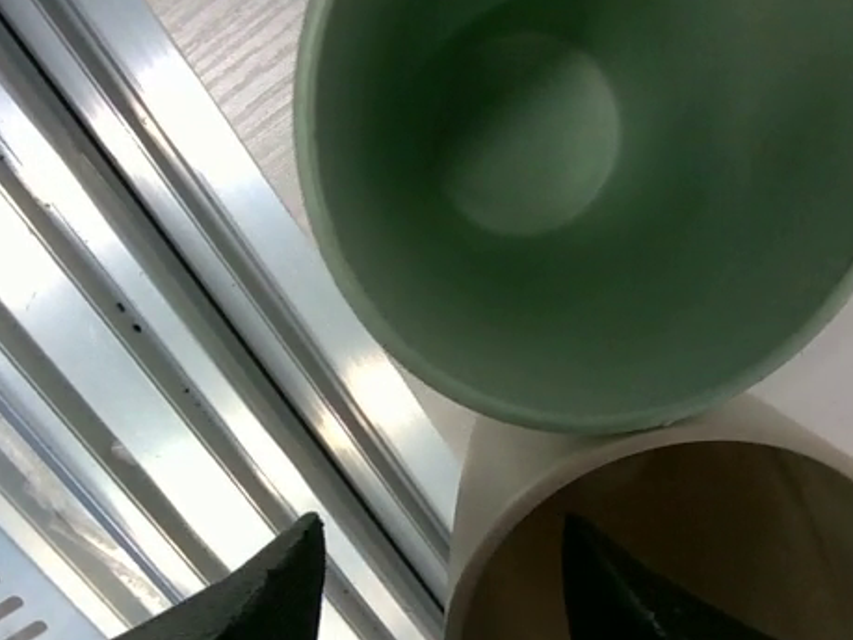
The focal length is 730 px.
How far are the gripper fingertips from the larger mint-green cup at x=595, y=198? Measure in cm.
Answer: 9.5
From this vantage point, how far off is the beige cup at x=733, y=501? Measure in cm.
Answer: 17.2
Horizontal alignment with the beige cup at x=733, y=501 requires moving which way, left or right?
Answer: right
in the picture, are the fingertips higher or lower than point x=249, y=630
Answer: higher
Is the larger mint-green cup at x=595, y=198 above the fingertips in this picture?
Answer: yes
